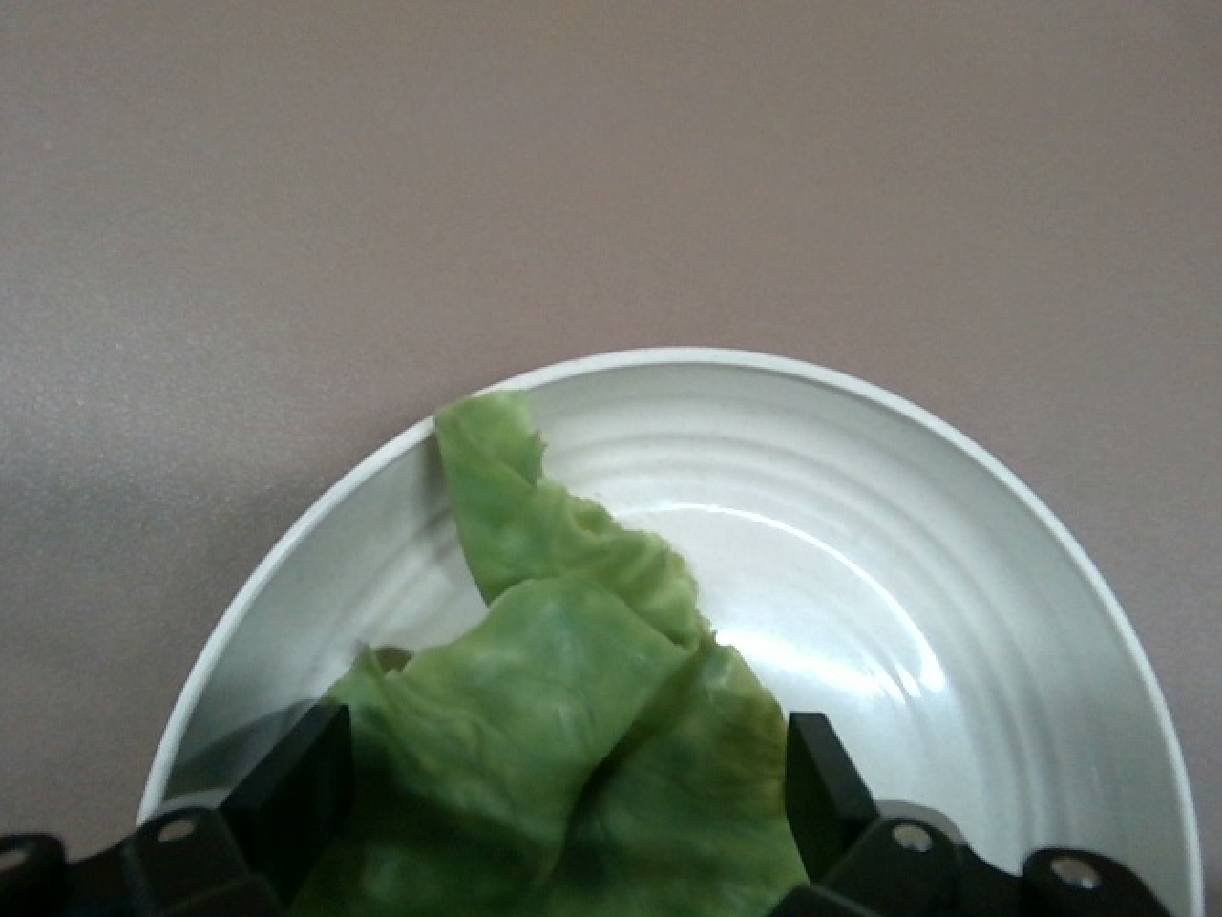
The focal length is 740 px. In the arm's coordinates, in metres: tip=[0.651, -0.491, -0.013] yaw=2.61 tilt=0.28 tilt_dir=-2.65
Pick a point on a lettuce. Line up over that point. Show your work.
Lettuce: pixel (575, 759)
Spot straight below the gripper: (570, 746)
Error right in the image ≈ -0.002 m
Error up in the image ≈ 0.005 m
Image right, in the arm's axes = (cos(yaw), sin(yaw)) = (cos(2.61), sin(2.61)) = (-0.862, 0.507)
Image up, in the arm's axes = (-sin(yaw), cos(yaw)) = (-0.507, -0.862)
Move = error right × image right + error up × image up = -0.002 × (-0.862, 0.507) + 0.005 × (-0.507, -0.862) = (-0.001, -0.005) m
New position = tip + move = (0.651, -0.491) + (-0.001, -0.005) = (0.650, -0.496) m
Length of the move = √((-0.001)² + (-0.005)²) = 0.005 m
Already lined up (within 0.02 m)? 0.005 < 0.02, so yes
